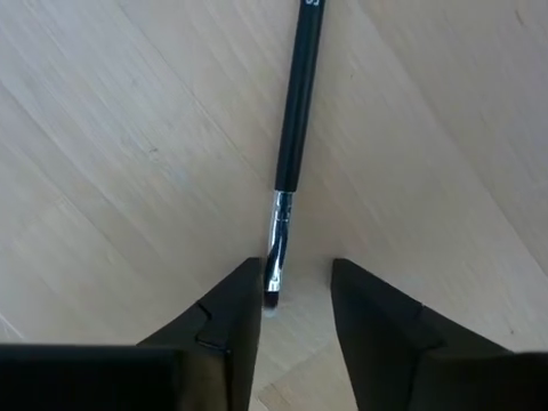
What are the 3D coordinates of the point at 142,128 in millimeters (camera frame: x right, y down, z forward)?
(-32, -19, 89)

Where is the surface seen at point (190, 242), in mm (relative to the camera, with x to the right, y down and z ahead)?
(-22, 10, 97)

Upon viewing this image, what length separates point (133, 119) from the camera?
89 mm

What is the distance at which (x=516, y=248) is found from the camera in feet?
0.313

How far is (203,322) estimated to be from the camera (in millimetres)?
66

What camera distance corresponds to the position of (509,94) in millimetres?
86

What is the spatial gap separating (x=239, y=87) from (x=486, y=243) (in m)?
0.073

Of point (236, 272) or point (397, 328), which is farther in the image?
point (236, 272)

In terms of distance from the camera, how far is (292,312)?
0.332ft

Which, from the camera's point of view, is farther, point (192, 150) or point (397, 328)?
point (192, 150)

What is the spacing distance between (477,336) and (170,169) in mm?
74

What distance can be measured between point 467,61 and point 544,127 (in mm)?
24

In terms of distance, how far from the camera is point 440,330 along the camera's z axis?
6.5cm

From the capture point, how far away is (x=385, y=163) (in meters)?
0.090

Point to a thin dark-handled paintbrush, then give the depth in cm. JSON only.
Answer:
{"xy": [292, 114], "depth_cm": 8.6}

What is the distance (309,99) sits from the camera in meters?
0.086

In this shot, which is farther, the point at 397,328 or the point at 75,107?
the point at 75,107

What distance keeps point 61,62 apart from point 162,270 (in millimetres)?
57
